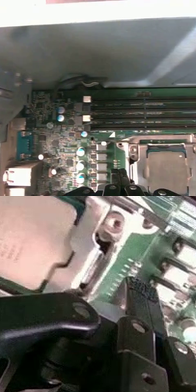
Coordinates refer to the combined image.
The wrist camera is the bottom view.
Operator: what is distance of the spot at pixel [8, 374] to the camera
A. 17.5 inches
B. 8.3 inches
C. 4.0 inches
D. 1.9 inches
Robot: C
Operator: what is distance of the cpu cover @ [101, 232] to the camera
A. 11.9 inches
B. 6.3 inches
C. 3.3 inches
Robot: B
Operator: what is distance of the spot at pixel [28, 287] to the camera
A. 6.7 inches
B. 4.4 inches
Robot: A
